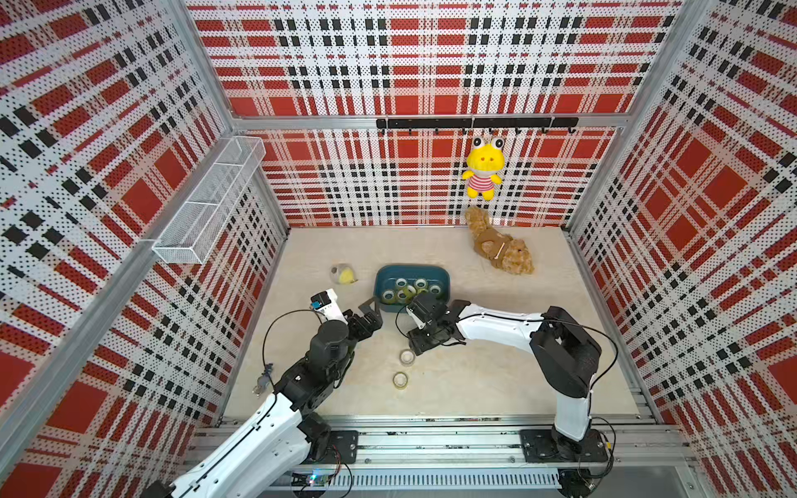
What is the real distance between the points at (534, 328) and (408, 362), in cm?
46.6
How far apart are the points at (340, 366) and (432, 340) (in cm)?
26.1
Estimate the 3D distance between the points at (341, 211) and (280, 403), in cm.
85.3
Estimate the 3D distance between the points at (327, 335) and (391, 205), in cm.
75.8
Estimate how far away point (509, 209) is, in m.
1.233
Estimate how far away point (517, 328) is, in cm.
53.8
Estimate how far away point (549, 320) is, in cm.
53.3
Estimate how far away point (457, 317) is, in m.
0.640
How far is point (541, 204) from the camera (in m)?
1.208
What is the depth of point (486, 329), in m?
0.589
